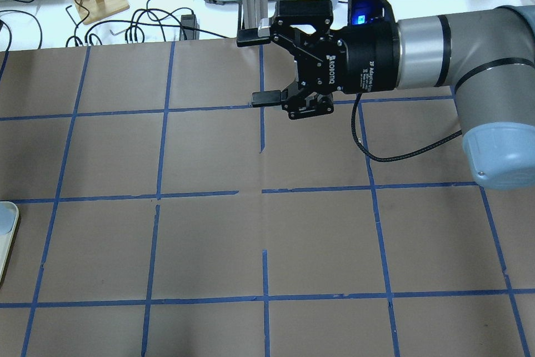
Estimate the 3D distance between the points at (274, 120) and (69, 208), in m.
0.527
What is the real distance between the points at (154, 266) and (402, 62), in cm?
62.7
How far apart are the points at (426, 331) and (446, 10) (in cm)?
97.9
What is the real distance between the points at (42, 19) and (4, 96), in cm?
39.7
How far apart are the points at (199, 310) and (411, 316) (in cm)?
41.6
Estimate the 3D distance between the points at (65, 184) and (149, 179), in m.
0.199
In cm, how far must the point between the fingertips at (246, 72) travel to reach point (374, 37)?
15.0
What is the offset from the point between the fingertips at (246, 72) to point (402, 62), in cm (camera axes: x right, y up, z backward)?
16.7, -0.8, 5.8
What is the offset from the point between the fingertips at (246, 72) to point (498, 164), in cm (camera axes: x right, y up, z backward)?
23.2, -12.2, 11.6
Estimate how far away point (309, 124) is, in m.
0.950
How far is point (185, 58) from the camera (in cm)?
106.0
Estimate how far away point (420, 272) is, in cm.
79.2
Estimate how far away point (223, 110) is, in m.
0.987
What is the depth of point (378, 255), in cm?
80.7
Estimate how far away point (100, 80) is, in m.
1.044
